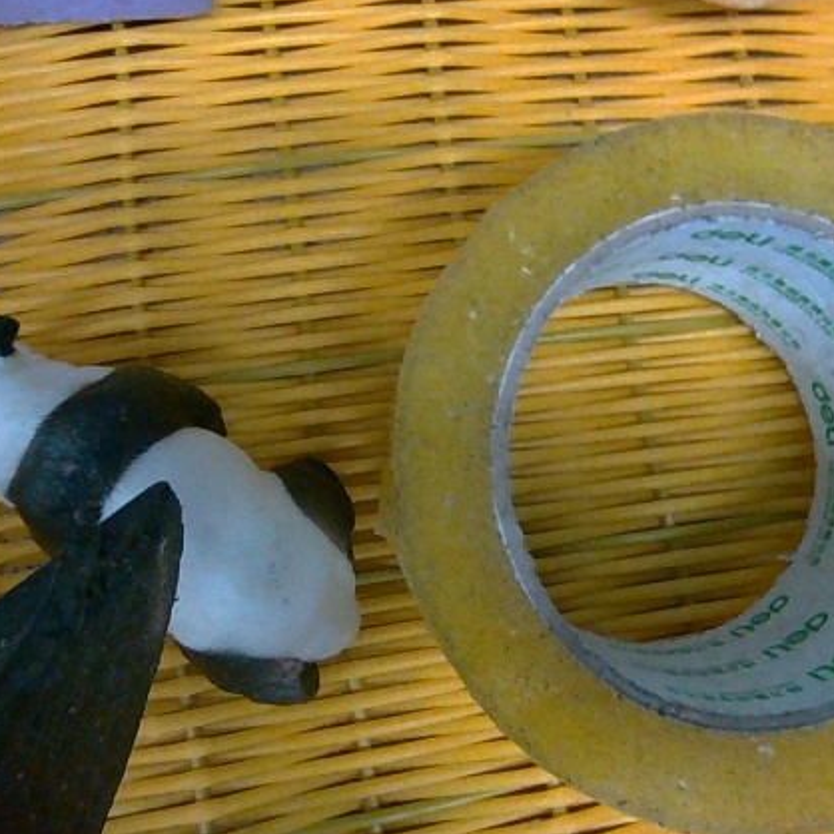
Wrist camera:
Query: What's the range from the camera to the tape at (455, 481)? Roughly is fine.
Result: approximately 12 centimeters
